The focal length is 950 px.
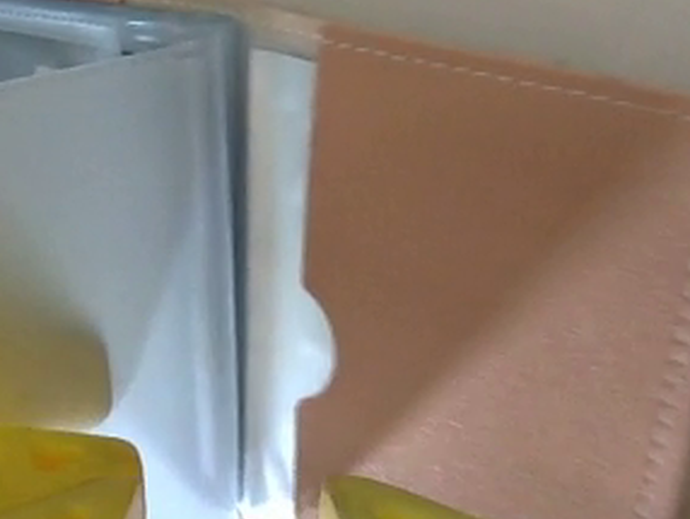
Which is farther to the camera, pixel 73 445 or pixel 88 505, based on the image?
pixel 73 445

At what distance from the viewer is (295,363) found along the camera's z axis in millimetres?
156

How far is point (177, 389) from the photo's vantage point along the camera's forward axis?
154 mm

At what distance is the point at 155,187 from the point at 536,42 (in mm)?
57

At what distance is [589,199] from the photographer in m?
0.121

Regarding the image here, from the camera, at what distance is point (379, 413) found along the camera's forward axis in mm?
149

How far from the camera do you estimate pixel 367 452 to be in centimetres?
15.3

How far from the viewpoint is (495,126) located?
0.124 m

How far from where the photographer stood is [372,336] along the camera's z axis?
0.475ft

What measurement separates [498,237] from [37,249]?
0.062 metres

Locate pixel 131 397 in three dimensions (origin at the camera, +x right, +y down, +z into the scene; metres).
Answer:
(-0.033, 0.021, 0.147)

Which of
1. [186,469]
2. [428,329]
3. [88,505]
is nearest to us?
[88,505]

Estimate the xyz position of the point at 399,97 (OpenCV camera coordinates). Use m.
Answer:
(0.007, -0.022, 0.130)

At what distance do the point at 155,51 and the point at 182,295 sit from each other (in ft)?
0.126

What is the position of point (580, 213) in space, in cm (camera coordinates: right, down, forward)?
(2.9, -0.6, 12.2)

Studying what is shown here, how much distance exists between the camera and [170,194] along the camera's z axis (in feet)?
0.459

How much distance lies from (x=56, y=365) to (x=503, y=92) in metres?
0.073

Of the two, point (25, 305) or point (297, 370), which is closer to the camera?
point (25, 305)

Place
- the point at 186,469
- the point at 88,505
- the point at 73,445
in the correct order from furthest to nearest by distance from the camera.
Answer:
1. the point at 186,469
2. the point at 73,445
3. the point at 88,505

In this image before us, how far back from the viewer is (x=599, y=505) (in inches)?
5.36

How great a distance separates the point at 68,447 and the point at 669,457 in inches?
3.00
